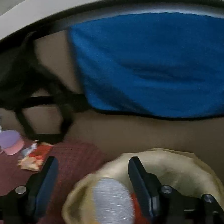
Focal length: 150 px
The distance from the camera to the point at (186, 138) is 28.0 cm.
Seen from the camera, the trash bag at (180, 170) lies at a depth of 25.5 cm.
The point at (186, 138) and the trash bag at (180, 170) sit about 6.5 cm from each other.
Between the point at (16, 72) and the point at (153, 93), the one more in the foreground is the point at (153, 93).
In this image, the point at (105, 129) is behind the point at (75, 212) by roughly 10.6 cm.
